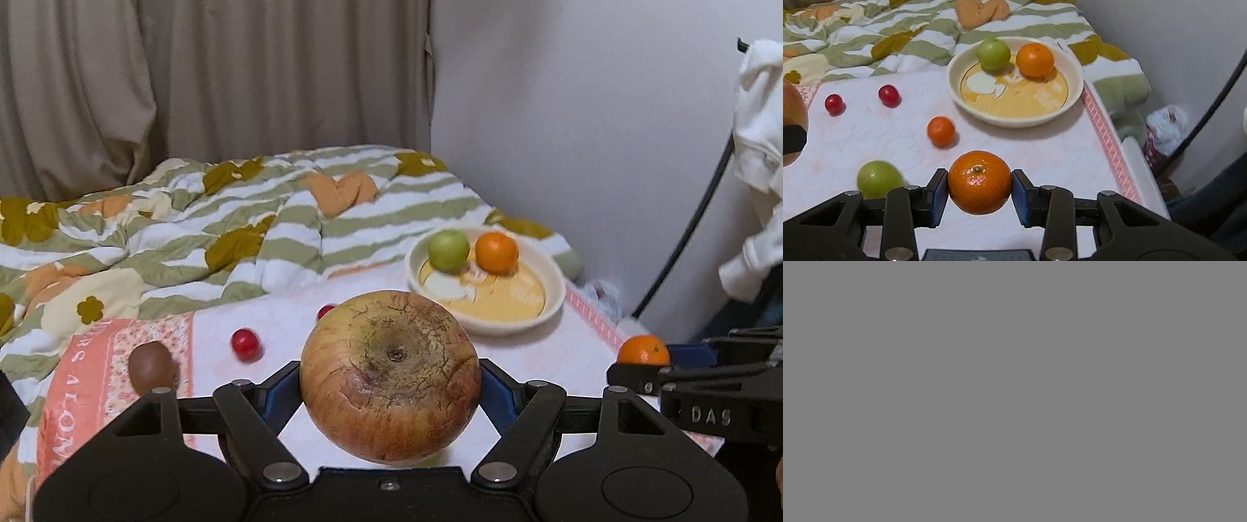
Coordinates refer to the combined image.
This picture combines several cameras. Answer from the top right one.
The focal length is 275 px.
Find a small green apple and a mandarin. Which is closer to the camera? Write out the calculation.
Small green apple: at (993, 55), depth ≈ 41.4 cm
Mandarin: at (980, 182), depth ≈ 12.2 cm
Depths: 12.2 < 41.4
Closer: mandarin
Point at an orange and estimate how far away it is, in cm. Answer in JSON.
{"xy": [1035, 60], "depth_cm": 39.9}
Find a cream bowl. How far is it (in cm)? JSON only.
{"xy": [1075, 90], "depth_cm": 37.1}
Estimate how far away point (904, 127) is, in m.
0.373
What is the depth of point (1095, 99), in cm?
37.6
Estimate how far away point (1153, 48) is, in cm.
76.3
